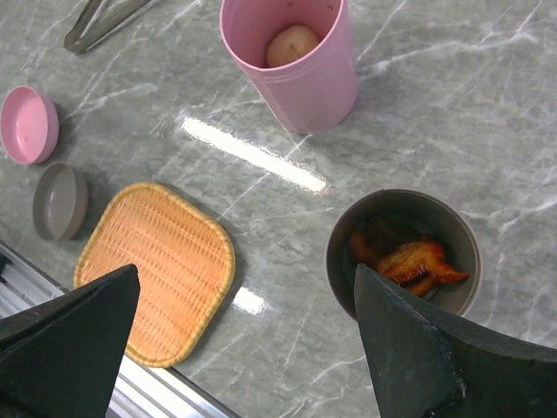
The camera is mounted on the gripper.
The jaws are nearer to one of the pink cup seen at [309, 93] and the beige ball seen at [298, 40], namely the pink cup.
